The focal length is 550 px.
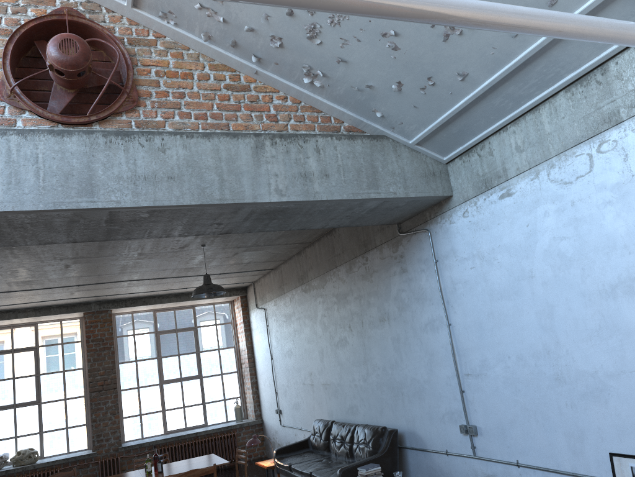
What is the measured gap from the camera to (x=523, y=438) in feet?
16.4

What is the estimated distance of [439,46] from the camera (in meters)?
4.31

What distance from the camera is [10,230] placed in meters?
4.57

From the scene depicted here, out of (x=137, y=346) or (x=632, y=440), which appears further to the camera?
(x=137, y=346)

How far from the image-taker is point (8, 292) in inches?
373

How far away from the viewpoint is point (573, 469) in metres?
4.50

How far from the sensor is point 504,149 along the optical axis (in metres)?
5.00

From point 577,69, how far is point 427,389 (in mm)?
3808

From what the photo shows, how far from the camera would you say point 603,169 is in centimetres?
408

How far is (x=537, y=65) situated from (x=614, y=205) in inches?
47.6

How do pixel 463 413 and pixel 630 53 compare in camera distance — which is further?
pixel 463 413

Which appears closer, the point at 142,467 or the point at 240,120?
the point at 240,120

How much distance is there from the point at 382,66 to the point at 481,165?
1.41 meters

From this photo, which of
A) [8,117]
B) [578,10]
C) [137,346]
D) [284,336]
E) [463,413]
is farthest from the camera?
[137,346]

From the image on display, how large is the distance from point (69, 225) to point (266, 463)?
591cm

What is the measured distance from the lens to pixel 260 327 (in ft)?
40.4

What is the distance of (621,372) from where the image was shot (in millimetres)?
4036

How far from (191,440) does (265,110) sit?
890 centimetres

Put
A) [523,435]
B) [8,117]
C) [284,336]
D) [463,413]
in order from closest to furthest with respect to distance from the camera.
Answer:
[8,117]
[523,435]
[463,413]
[284,336]

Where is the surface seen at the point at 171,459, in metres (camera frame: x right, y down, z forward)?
(-3.06, 4.64, 11.54)

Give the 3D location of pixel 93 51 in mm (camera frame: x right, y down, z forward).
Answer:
(-2044, -1710, 5029)

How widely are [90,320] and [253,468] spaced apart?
184 inches

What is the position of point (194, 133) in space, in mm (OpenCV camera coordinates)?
(-1079, -921, 4819)
